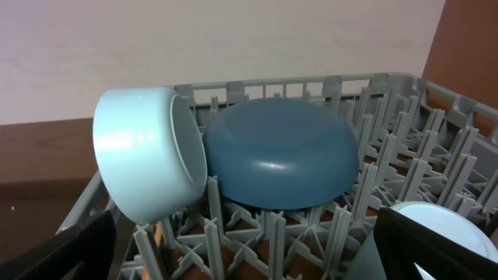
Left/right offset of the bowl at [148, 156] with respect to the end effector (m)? Estimate: 0.064 m left.
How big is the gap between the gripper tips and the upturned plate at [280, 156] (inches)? approx 6.2 in
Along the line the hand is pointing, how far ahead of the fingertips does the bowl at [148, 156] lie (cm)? It's 7.3 cm.
